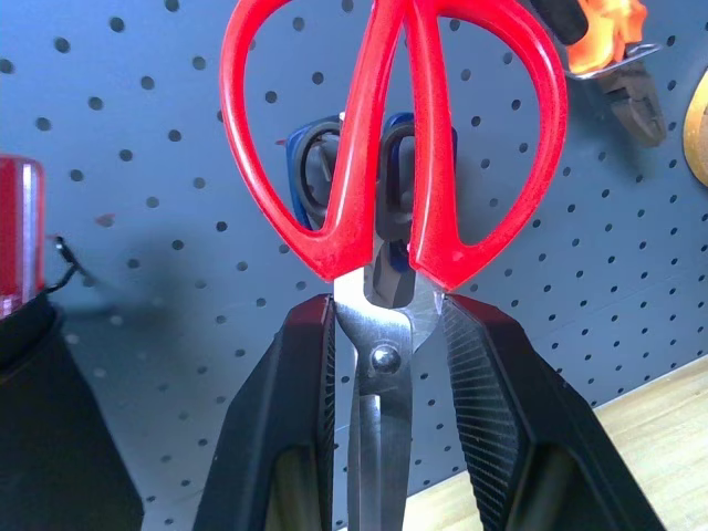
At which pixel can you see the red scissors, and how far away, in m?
(367,133), 0.100 m

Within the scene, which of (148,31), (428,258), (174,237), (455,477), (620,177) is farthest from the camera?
(455,477)

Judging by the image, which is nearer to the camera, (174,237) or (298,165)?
(298,165)

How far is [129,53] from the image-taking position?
0.607 feet

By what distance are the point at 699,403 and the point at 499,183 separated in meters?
0.235

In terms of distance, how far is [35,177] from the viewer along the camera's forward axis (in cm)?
15.1

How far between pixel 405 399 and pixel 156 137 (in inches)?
6.61

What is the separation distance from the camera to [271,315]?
0.805 feet

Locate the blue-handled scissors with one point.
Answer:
(315, 166)

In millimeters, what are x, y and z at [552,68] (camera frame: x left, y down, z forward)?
(-47, -48, 103)

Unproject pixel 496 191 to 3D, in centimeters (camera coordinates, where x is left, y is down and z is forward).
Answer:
(-8.1, -4.4, 25.0)

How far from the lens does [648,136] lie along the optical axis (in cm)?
22.5

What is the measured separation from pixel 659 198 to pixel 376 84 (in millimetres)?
260

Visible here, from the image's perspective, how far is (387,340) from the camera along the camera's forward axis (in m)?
0.102

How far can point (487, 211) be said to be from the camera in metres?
0.253

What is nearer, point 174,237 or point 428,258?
point 428,258

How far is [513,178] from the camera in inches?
9.81

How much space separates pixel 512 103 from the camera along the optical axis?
23.3 cm

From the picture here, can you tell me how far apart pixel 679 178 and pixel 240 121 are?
29.6 cm
